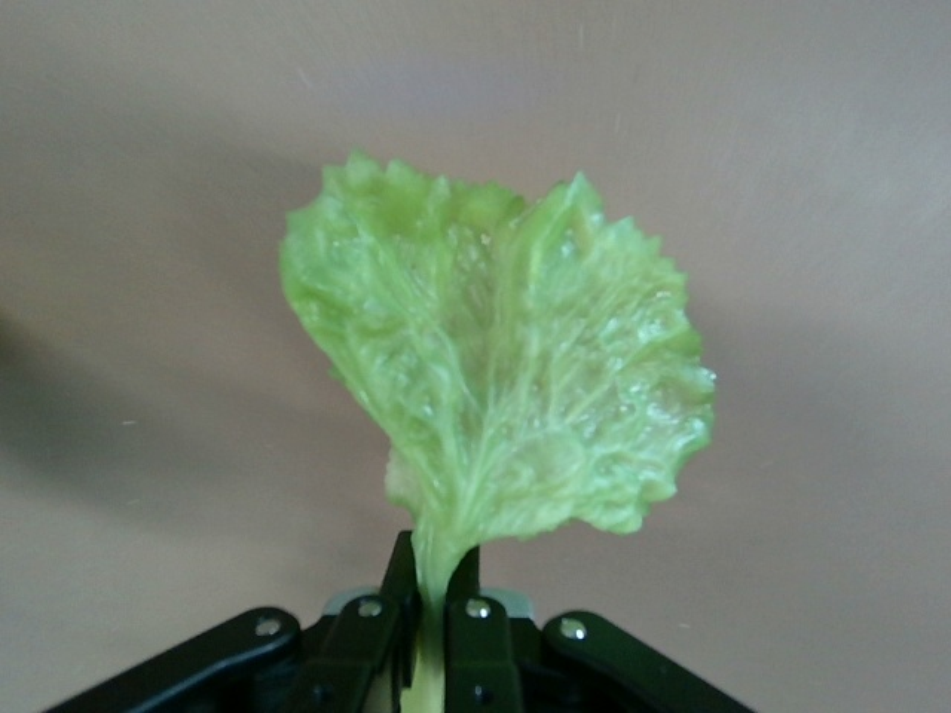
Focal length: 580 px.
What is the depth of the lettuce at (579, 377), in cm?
13.6
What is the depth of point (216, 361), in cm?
19.2
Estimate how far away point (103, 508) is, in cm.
21.3
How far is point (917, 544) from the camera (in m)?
0.21
